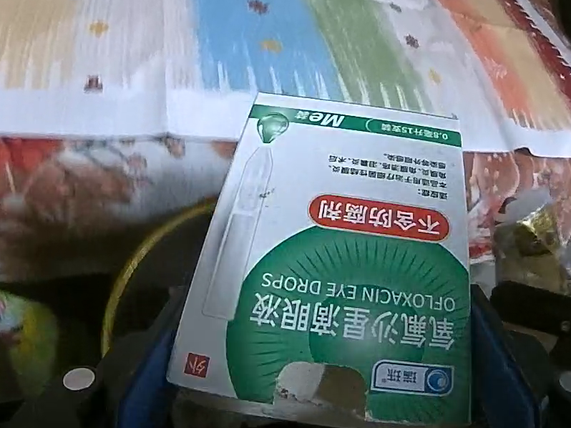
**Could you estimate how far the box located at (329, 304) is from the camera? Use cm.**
10.1 centimetres.

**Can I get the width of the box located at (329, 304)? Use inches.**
2.7 inches.

